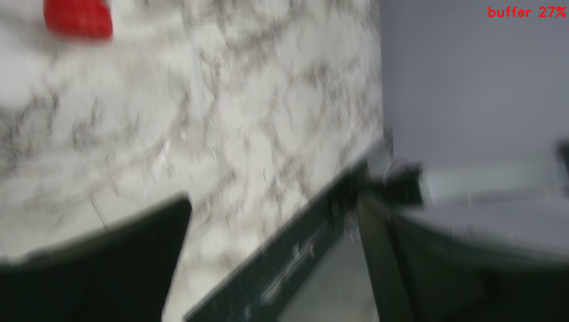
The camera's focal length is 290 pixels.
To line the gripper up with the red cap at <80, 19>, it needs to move 106 mm left.
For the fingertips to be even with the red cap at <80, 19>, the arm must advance 82 mm.
